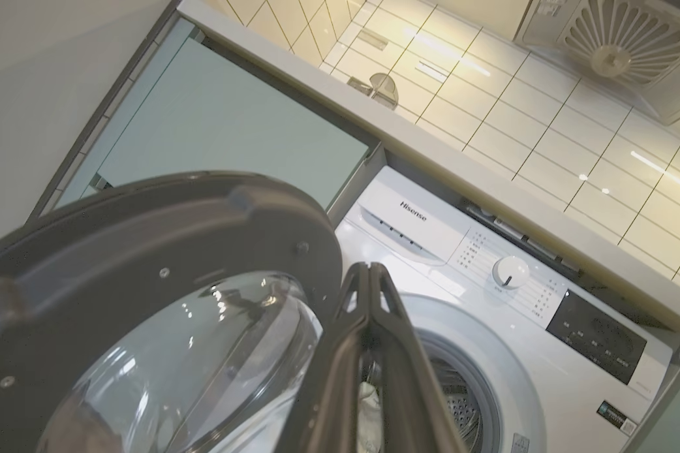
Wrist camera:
Q: Should someone behind the camera, looking the same way, grab the white knob at (510,271) with their right or left hand to avoid reaching across their body?
A: Right
Q: Would swinging the camera right bring the white knob at (510,271) closer to the middle of the image?
A: Yes
